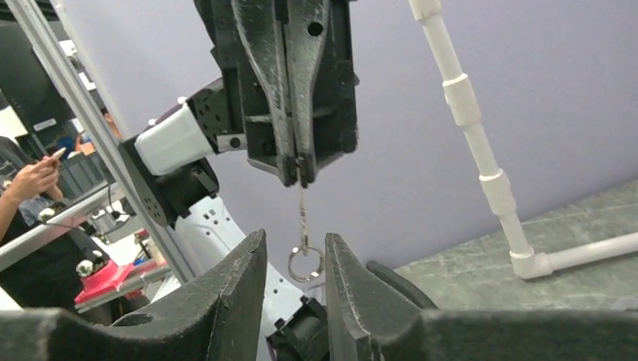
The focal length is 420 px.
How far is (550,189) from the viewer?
31.56 inches

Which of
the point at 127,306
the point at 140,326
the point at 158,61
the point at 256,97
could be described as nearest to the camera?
the point at 140,326

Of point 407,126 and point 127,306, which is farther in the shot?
point 127,306

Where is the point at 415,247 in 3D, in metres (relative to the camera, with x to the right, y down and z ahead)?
(0.193, 0.135, 0.848)

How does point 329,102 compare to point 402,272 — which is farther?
point 402,272

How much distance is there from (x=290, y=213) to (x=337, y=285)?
2.438 ft

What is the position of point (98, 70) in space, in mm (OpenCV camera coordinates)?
(-424, -211, 801)

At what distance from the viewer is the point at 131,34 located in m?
0.778

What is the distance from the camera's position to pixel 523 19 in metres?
0.714

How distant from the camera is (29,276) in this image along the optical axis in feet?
4.155

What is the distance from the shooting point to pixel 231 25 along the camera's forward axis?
22.1cm

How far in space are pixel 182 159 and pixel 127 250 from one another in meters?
1.220

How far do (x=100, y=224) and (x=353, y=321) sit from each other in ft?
3.386

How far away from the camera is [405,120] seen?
30.39 inches

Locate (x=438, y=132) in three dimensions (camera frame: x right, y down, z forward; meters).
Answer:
(0.217, -0.087, 0.777)

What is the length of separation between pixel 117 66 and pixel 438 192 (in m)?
0.658

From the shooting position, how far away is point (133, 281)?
1.345 metres

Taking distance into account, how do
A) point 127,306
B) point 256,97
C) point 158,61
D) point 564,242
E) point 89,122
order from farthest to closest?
point 127,306
point 158,61
point 89,122
point 564,242
point 256,97

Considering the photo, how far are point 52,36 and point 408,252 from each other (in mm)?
767

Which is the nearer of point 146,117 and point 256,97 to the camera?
point 256,97

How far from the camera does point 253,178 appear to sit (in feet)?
2.678

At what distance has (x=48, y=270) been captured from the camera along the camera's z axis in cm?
129.4

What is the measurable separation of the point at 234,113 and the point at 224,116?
0.374 feet
